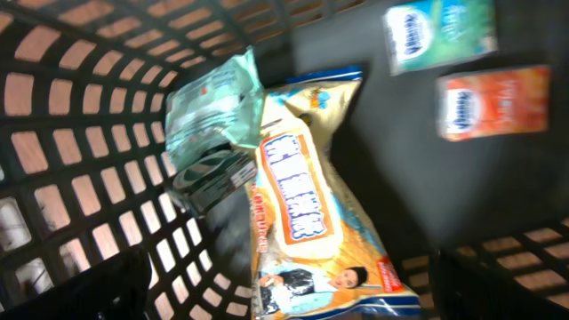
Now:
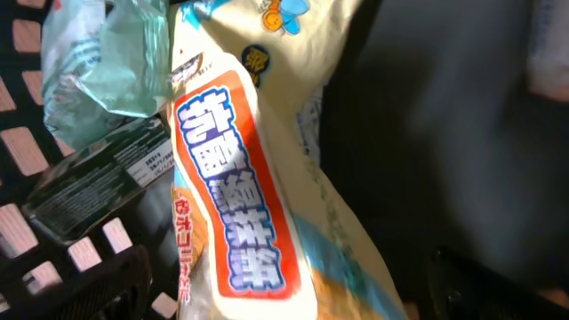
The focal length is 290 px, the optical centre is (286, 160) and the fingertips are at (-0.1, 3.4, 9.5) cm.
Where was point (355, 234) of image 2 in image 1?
[356, 205]
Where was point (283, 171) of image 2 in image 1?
[324, 173]
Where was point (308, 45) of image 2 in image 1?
[330, 114]
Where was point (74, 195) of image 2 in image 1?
[206, 190]
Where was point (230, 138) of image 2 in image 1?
[296, 158]
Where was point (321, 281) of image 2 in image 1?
[344, 225]
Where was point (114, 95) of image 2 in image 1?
[239, 137]
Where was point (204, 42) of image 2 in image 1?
[283, 113]
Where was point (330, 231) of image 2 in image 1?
[346, 203]
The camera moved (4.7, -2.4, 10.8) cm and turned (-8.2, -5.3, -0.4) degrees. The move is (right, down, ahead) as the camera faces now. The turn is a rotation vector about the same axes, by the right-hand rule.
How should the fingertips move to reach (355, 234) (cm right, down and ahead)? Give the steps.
Same point in image 1: (356, 205)
Lens distortion: small
Corrected for the turn = (356, 205) rotated by (8.2, 5.3, 0.4) degrees = (384, 164)
Disparity in y = 164 − 234 = -70 px
Pixels from centre = 164 − 160 = 4 px
Depth = (focal length × move down − pixels from centre × move ahead) ÷ disparity = (290 × (-2.4) − 4 × 10.8) ÷ (-70) = (-696 − 43.2) ÷ (-70) = -739.2 ÷ (-70) = 10.6 cm
Right of the camera = (x − centre x) × depth ÷ focal length = (355 − 286) × 10.6 ÷ 290 = 2.5 cm
Down from the camera = (y − centre y) × depth ÷ focal length = (234 − 160) × 10.6 ÷ 290 = 2.7 cm
From the fingertips = (right, down, depth) − fingertips = (2.5, 2.7, 10.6) − (-0.1, 3.4, 9.5) = (2.6, -0.7, 1.1) cm
Between the fingers? maybe
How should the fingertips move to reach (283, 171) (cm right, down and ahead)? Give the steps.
Same point in image 1: (324, 173)
Lens distortion: small
Corrected for the turn = (324, 173) rotated by (8.2, 5.3, 0.4) degrees = (352, 132)
Disparity in x = 352 − 283 = 69 px
Pixels from centre = 352 − 286 = 66 px
Depth = (focal length × move right − pixels from centre × move ahead) ÷ disparity = (290 × 4.7 − 66 × 10.8) ÷ 69 = (1363 − 712.8) ÷ 69 = 650.2 ÷ 69 = 9.4 cm
Right of the camera = (x − centre x) × depth ÷ focal length = (283 − 286) × 9.4 ÷ 290 = -0.1 cm
Down from the camera = (y − centre y) × depth ÷ focal length = (171 − 160) × 9.4 ÷ 290 = 0.4 cm
From the fingertips = (right, down, depth) − fingertips = (-0.1, 0.4, 9.4) − (-0.1, 3.4, 9.5) = (0.0, -3.0, -0.1) cm
Between the fingers? no
